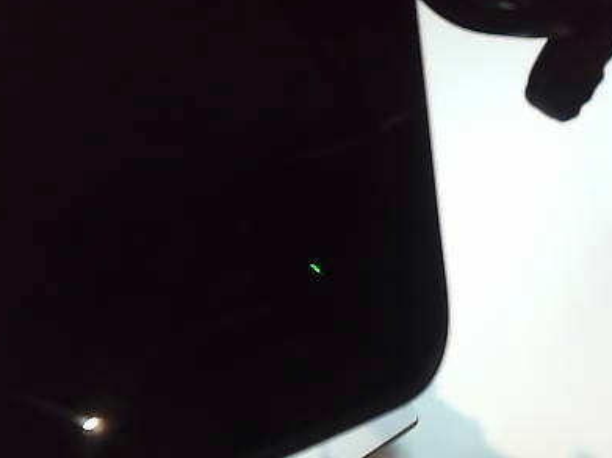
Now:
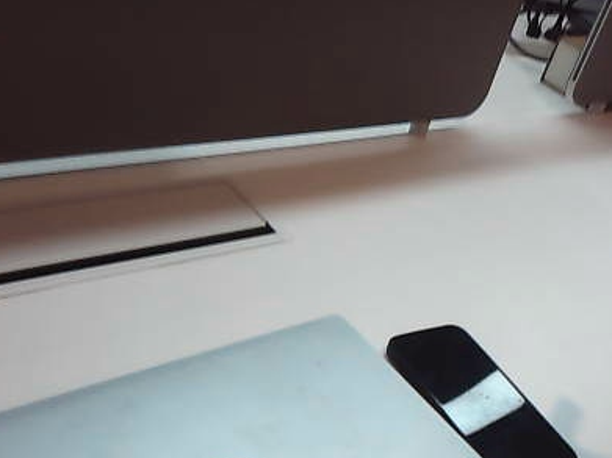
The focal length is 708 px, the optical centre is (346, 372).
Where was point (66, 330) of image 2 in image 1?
out of view
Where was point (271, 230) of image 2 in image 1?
out of view
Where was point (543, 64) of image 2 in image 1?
out of view
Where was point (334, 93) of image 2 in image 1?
out of view
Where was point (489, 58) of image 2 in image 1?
out of view
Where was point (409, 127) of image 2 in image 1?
out of view
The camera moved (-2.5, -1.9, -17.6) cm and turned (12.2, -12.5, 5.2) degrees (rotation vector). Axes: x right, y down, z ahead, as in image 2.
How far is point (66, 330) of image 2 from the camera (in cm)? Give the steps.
Match in image 1: out of view, so can't triangulate
Estimated depth ≈ 51.1 cm
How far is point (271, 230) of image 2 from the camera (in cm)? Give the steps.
Match in image 1: out of view, so can't triangulate
Estimated depth ≈ 67.2 cm
